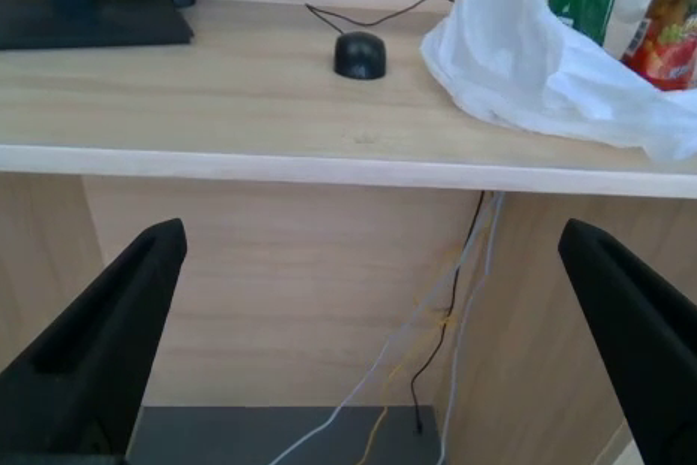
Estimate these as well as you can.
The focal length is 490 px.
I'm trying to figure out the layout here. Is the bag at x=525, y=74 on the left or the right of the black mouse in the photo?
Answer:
right
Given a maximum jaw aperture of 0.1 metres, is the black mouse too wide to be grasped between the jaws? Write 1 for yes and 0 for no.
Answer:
0
